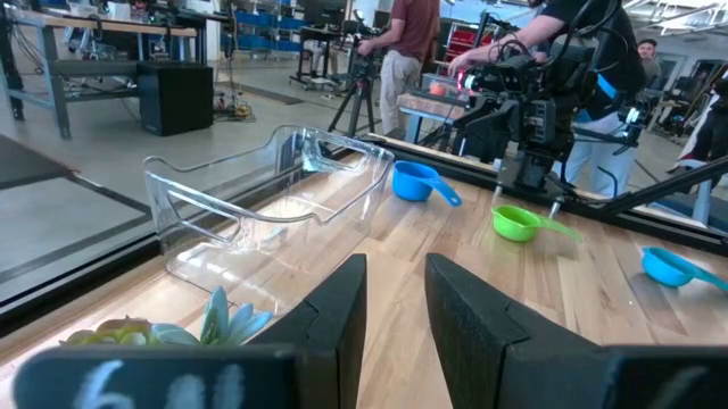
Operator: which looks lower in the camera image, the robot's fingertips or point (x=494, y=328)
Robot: In the camera image, point (x=494, y=328) appears lower than the robot's fingertips.
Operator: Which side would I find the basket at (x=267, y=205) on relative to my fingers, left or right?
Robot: The basket at (x=267, y=205)? left.
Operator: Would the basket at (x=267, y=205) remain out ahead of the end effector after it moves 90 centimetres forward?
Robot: No
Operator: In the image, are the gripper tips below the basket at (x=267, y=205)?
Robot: Yes.
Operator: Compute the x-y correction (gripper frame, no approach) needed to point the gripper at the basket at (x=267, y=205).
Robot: Go 15.2 centimetres left and 11.9 centimetres down.
